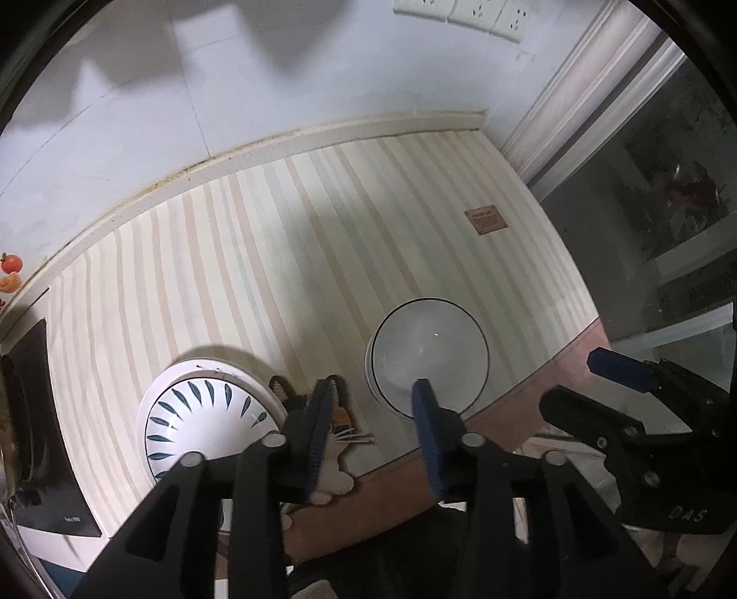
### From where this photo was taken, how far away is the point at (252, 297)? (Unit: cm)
Depth: 33.2 centimetres.

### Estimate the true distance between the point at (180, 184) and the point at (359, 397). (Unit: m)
Somewhere around 0.405 metres.

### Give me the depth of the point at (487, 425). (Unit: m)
Estimated at 0.339 metres.

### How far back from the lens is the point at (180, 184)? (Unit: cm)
It's 32.7 centimetres away.

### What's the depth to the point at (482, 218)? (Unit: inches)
Roughly 16.8 inches from the viewpoint.

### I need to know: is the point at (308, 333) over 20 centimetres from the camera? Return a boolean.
true

